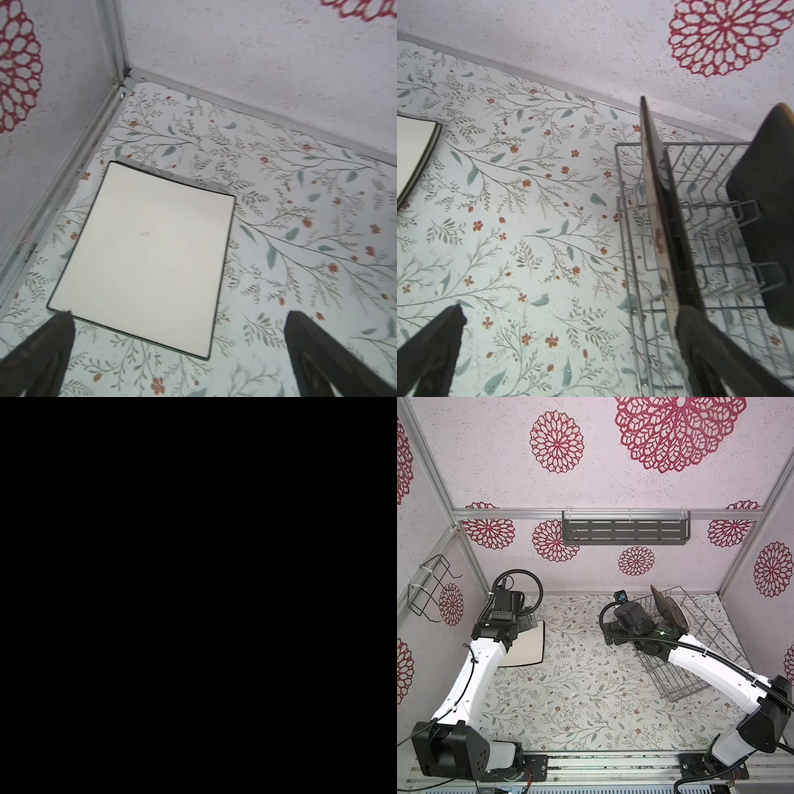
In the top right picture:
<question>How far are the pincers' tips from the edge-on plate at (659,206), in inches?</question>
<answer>Around 3.8 in</answer>
